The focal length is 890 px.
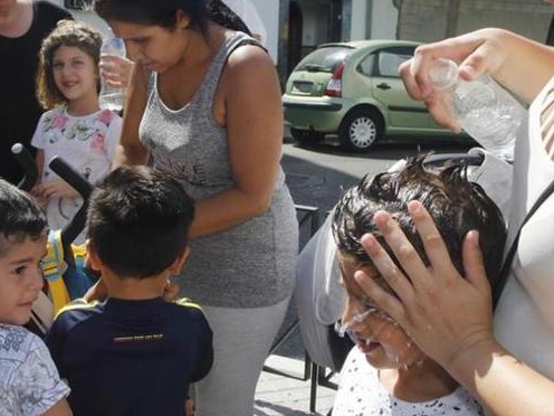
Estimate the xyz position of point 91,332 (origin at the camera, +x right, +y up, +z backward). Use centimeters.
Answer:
(-43, -29, -206)

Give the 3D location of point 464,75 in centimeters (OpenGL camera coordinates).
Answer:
(33, 23, -158)

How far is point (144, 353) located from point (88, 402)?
171mm

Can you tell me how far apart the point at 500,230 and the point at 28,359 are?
3.40 feet

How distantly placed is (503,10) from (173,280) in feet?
68.2

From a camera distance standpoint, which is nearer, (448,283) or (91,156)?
(448,283)

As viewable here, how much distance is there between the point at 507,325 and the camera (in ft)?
4.03

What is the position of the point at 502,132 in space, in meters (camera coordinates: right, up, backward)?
(0.44, 0.15, -1.78)

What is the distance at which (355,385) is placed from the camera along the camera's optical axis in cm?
156

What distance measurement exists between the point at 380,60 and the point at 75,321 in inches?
436

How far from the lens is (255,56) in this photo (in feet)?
7.65

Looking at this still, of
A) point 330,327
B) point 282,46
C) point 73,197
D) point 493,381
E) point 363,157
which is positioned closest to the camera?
point 493,381

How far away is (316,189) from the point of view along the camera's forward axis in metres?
10.2

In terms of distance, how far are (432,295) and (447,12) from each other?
21091mm

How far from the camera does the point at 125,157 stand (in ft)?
9.31

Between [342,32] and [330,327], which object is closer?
[330,327]

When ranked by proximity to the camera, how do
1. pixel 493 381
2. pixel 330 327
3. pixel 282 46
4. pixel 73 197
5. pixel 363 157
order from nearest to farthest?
1. pixel 493 381
2. pixel 330 327
3. pixel 73 197
4. pixel 363 157
5. pixel 282 46

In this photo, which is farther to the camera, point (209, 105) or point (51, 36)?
point (51, 36)

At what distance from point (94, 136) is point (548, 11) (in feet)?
66.2

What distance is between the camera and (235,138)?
229 centimetres

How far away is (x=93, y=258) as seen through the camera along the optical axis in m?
2.18

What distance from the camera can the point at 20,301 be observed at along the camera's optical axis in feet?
6.56

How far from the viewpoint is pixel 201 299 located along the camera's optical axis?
2.47 meters
